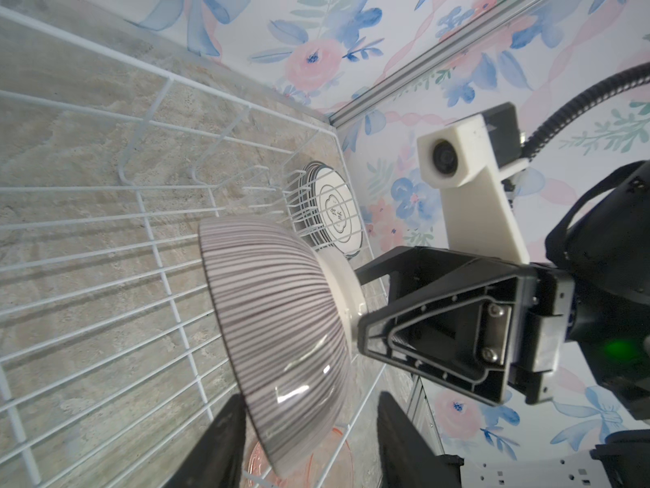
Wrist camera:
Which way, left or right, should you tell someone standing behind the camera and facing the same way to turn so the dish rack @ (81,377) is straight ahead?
Left.
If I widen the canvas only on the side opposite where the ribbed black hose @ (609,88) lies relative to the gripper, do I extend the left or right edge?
Left.
